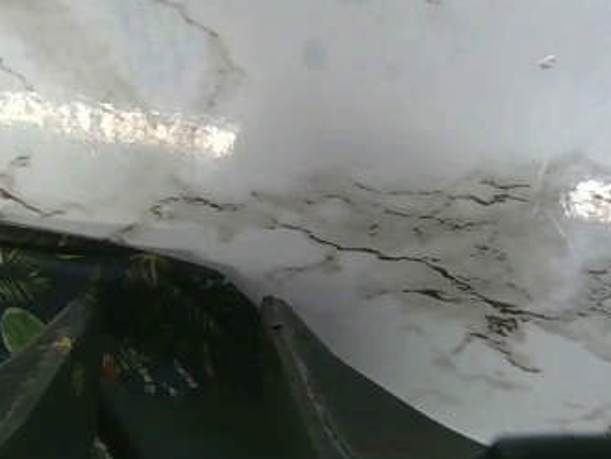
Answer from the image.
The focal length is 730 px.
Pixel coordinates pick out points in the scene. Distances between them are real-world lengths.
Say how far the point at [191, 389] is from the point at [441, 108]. 3 inches
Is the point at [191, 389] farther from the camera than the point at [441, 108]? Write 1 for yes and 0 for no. 1
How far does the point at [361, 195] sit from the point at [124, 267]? 2 inches
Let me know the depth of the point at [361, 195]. 5 inches
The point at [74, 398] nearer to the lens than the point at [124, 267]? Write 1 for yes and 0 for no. 1
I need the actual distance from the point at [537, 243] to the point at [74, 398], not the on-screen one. 3 inches
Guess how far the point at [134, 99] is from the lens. 6 inches
